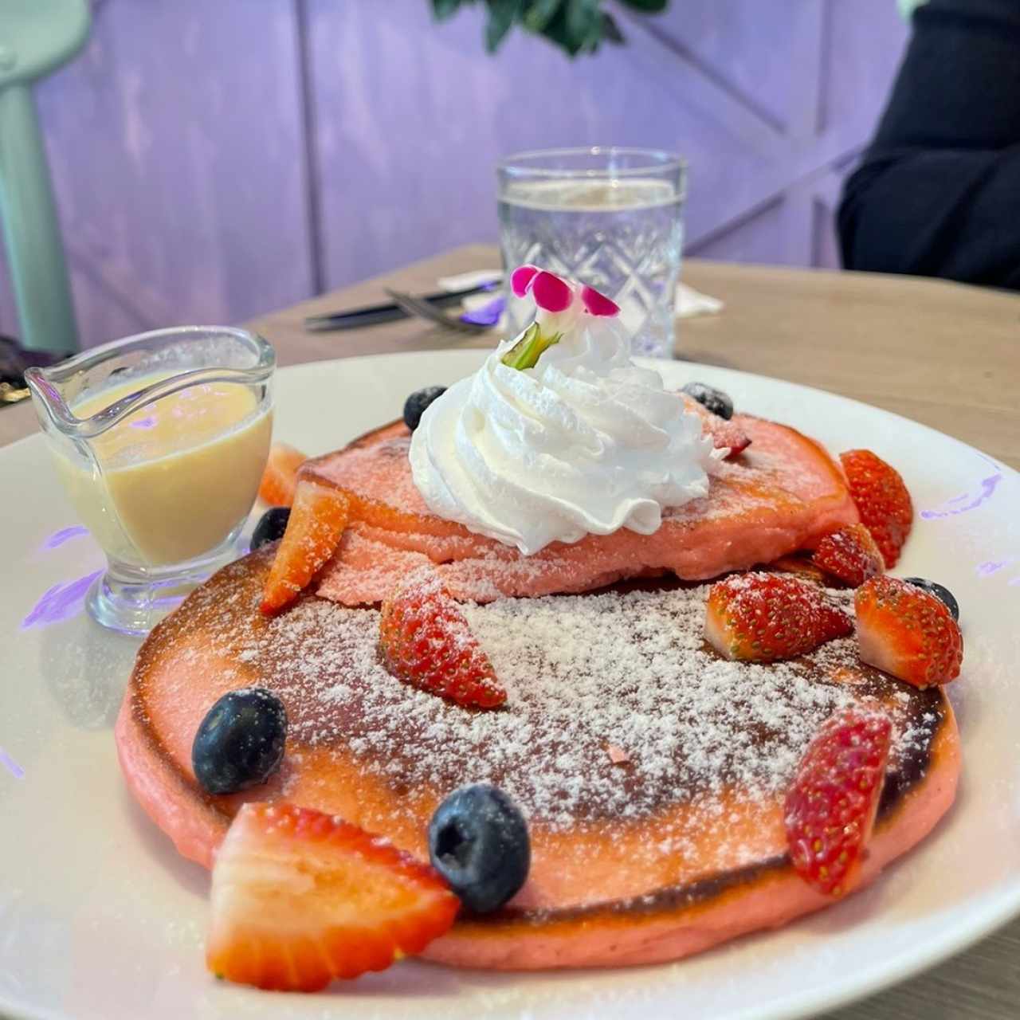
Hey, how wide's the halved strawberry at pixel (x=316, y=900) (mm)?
The halved strawberry at pixel (x=316, y=900): about 26 mm.
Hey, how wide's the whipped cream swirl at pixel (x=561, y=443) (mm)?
The whipped cream swirl at pixel (x=561, y=443): about 58 mm.
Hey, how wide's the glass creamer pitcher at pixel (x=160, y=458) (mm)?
The glass creamer pitcher at pixel (x=160, y=458): about 45 mm.
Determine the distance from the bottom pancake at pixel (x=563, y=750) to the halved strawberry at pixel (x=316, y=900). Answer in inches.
2.1 in or so.
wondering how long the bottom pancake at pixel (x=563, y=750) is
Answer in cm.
Roughly 13.6 cm.
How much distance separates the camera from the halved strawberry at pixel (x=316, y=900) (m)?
Approximately 0.227 m.
